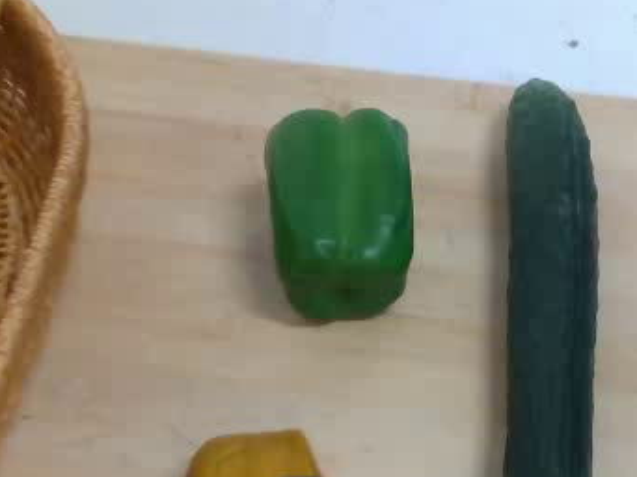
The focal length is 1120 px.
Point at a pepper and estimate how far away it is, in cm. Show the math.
Pixel: (339, 181)
Opposite edges: (334, 114), (347, 317)
Apparent span = sqrt((347 - 334)**2 + (317 - 114)**2) = 203 px
Actual span ~ 8.6 cm
Distance from the camera = focal length * actual span / apparent span = 1120 * 8.6 / 203 = 47.4 cm
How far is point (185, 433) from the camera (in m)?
0.467
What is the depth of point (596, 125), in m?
0.548
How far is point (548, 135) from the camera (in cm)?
49.4
